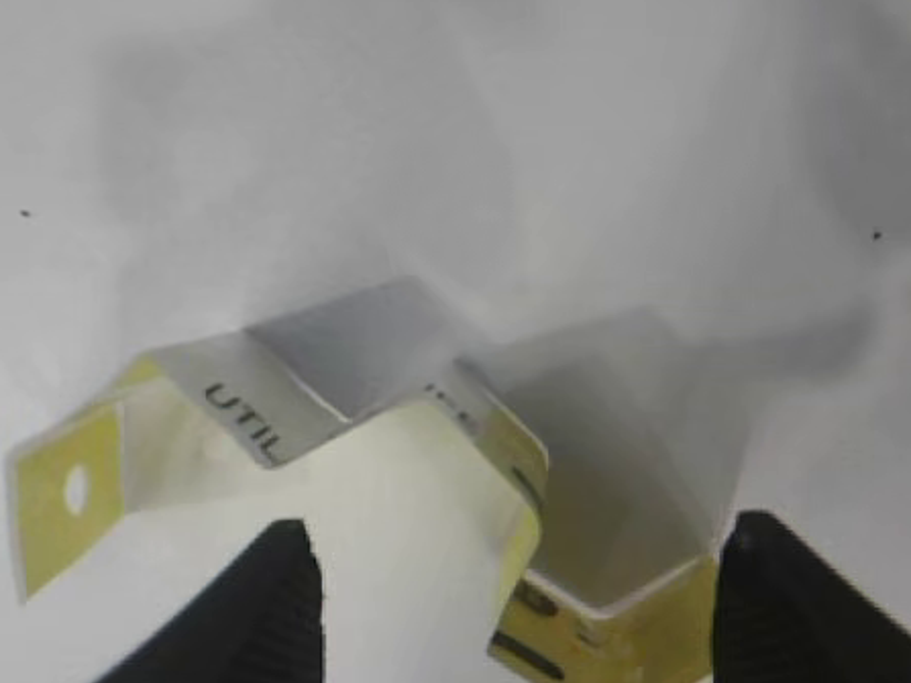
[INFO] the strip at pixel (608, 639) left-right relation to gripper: right
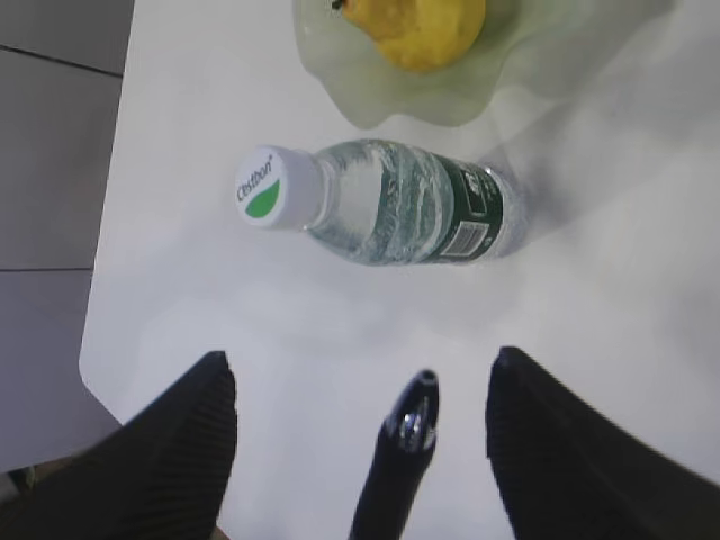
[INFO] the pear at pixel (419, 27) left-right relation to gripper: right
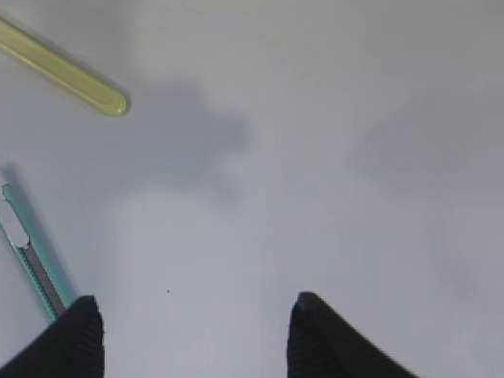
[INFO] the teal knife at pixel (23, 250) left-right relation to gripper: left
